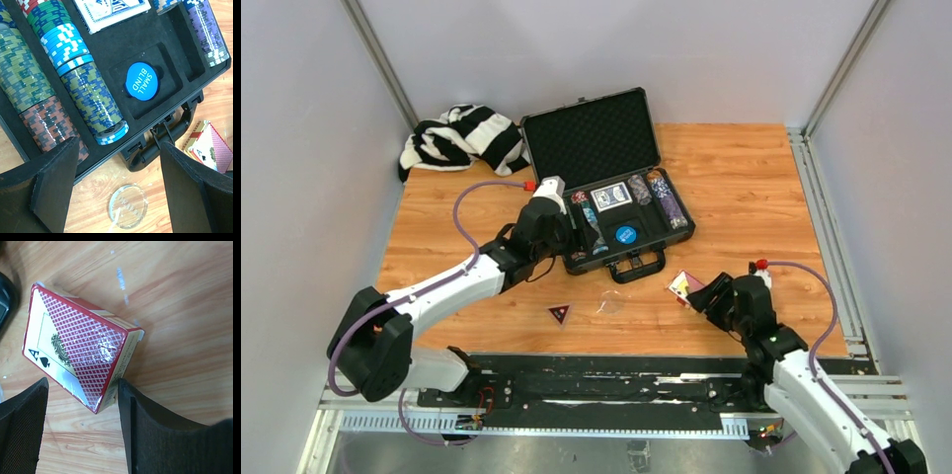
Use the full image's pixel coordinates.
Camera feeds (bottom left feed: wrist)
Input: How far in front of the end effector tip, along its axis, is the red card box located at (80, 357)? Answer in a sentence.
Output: Counting only the direction the gripper points, the red card box located at (80, 357) is ahead of the jaw tips by 10 mm.
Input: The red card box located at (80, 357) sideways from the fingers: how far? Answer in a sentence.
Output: The arm's lateral step to align the jaws with the red card box located at (80, 357) is 2 mm to the left.
